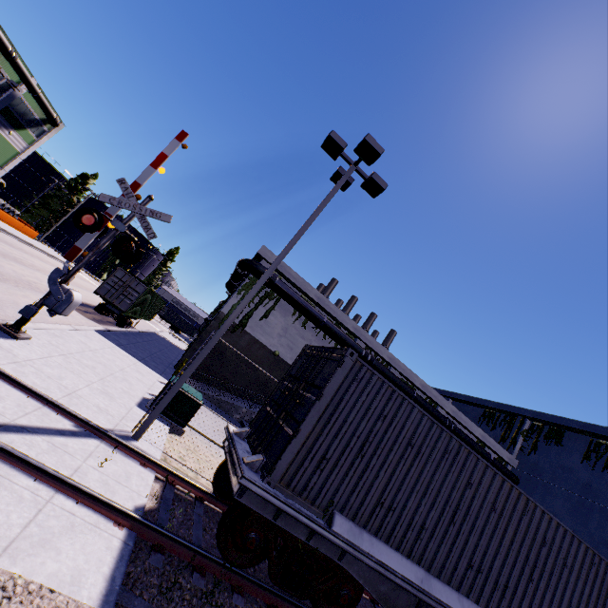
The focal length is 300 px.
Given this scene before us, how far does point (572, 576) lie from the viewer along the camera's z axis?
6.86 metres

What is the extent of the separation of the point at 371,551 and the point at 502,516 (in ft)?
10.6

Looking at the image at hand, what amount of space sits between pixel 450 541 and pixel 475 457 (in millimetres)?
1674

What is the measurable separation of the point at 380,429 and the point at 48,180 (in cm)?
8050

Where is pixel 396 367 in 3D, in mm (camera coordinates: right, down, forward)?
(7760, 5293, 25469)

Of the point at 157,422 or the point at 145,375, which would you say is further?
the point at 145,375

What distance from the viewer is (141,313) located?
24.3m

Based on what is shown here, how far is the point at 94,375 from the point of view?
909 centimetres

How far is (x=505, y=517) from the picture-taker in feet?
21.2

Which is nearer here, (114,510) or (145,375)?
(114,510)

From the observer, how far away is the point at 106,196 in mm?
8766

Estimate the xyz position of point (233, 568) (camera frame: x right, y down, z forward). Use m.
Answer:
(-1.12, 4.18, 4.81)

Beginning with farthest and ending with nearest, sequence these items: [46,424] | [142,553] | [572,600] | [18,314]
[18,314], [572,600], [46,424], [142,553]

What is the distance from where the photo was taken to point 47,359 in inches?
309

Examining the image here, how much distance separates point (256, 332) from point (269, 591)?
60.3 ft

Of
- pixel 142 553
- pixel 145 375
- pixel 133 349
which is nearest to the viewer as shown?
pixel 142 553

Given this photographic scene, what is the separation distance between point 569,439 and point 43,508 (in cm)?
3667

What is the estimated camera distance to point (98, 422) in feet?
21.8

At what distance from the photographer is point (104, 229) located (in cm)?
902

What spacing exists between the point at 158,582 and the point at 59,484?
1.88m

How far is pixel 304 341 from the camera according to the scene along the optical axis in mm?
24078

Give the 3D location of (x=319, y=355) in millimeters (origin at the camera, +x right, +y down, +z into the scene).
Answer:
(338, 1116, 6555)

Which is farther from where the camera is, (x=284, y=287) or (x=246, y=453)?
(x=284, y=287)
